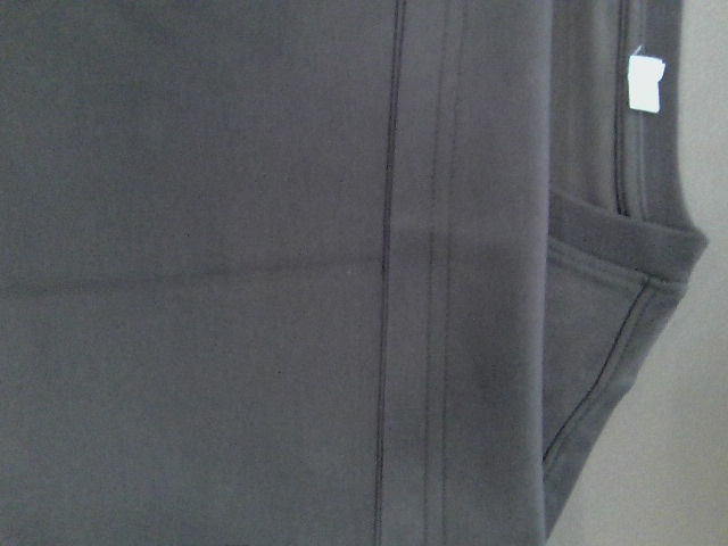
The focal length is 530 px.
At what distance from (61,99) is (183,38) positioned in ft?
0.145

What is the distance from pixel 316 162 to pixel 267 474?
107 mm

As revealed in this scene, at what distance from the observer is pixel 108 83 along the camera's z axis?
0.565 ft

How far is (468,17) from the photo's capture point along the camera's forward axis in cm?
18.3

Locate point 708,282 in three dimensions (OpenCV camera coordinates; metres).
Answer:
(0.125, 0.004, 0.192)

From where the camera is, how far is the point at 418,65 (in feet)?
0.594

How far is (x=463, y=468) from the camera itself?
18.3cm

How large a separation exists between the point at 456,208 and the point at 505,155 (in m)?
0.025

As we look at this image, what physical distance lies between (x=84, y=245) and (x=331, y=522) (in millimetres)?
124

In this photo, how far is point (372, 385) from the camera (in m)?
0.180

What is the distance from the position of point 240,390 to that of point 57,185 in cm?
9.0

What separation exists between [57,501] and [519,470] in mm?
155

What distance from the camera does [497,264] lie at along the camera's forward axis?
0.181 m

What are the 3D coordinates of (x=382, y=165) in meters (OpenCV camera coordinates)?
(0.006, -0.036, 0.180)

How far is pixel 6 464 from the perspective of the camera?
16.9 cm

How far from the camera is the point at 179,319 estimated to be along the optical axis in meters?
0.174

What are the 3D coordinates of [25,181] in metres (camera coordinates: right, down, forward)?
(-0.110, -0.029, 0.170)

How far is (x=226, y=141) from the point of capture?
17.5cm
